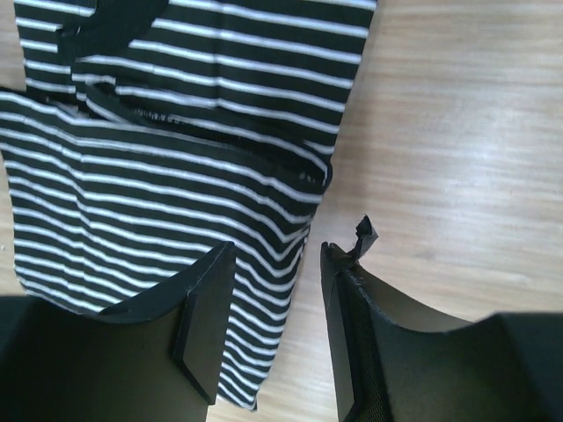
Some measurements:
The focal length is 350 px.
Question: How far away from the viewer does the point at (39, 47) sit?
A) 17.0 centimeters B) 3.7 centimeters C) 7.9 centimeters
Answer: A) 17.0 centimeters

Question: distance from the point at (69, 54) to the point at (39, 47)? (in centimeters)
Answer: 2.1 centimeters

Question: Estimate depth: the point at (281, 55).
A) 41.1 centimeters B) 14.1 centimeters C) 24.1 centimeters
Answer: B) 14.1 centimeters

Question: Identify whichever of the point at (422, 98) and the point at (232, 364) lies farther from the camera.
A) the point at (422, 98) B) the point at (232, 364)
Answer: B) the point at (232, 364)

Question: How far off is the point at (261, 192) from whoever took this picture?
A) 10.0 centimeters B) 15.2 centimeters
Answer: B) 15.2 centimeters

